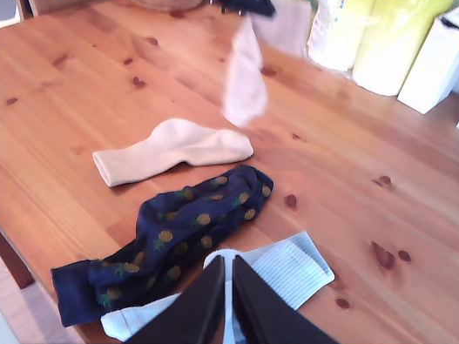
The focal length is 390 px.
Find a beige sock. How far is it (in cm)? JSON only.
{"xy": [176, 141], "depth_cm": 56.4}
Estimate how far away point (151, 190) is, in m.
0.523
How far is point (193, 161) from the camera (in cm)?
54.4
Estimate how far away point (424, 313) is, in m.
0.427
